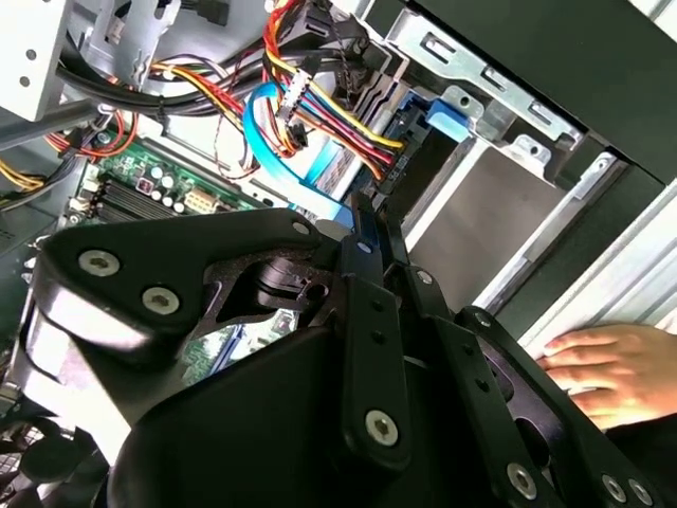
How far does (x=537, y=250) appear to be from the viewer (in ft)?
0.58

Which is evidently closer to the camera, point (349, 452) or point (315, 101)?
point (349, 452)

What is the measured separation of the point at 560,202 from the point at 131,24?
9.49 inches

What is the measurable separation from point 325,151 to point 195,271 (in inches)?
7.11

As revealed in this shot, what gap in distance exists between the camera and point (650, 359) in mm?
377

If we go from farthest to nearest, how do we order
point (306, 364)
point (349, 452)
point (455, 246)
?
1. point (455, 246)
2. point (306, 364)
3. point (349, 452)

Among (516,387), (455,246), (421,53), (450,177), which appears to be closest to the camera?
(516,387)

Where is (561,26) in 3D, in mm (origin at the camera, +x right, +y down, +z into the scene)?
(74, -74, 136)

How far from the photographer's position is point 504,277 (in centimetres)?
18.5

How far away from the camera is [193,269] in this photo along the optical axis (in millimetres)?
80

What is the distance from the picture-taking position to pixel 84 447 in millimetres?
335

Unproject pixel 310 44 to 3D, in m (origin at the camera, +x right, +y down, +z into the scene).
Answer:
(-0.015, -0.115, 0.231)

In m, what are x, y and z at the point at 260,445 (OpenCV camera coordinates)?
(-0.011, 0.029, 0.062)

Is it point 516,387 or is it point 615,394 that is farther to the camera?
point 615,394

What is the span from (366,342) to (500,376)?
4.9 centimetres

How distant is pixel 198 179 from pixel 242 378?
0.901 ft

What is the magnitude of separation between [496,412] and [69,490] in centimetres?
35.9

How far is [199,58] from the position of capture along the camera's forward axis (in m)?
0.27

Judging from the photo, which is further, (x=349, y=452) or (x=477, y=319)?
(x=477, y=319)

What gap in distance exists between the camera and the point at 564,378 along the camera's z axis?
39.0cm

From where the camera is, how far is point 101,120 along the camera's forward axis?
279 mm

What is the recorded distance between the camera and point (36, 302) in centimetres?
6.8
